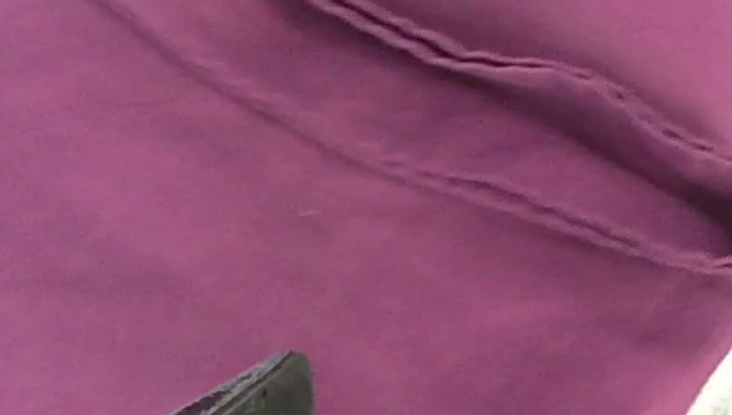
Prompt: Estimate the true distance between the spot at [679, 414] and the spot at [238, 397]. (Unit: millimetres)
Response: 134 mm

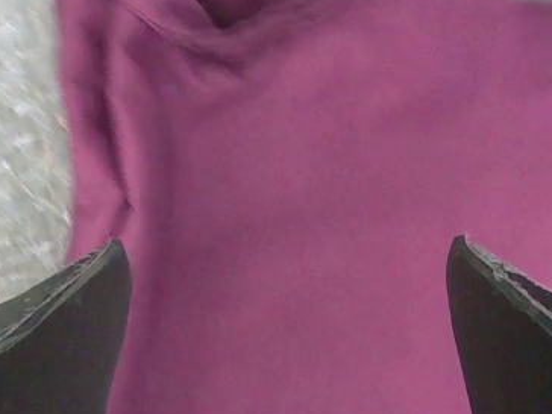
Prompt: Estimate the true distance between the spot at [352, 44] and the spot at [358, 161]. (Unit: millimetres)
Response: 55 mm

